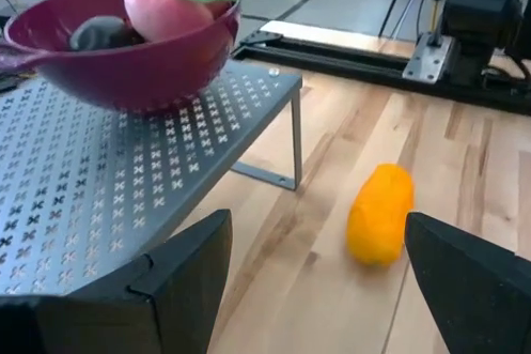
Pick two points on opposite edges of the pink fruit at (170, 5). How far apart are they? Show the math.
True size ~ 5.5 cm
Opposite edges: (125, 5), (206, 5)
Size in the image = 206 - 125 = 81 px
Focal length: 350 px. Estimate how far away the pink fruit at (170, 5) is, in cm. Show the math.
Depth = focal length * true size / size in the image = 350 * 5.5 / 81 = 23.8 cm
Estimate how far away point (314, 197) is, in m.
0.38
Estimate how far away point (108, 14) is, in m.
0.28
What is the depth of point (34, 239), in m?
0.18
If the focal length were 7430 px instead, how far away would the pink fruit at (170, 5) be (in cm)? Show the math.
Depth = focal length * true size / size in the image = 7430 * 5.5 / 81 = 504.5 cm
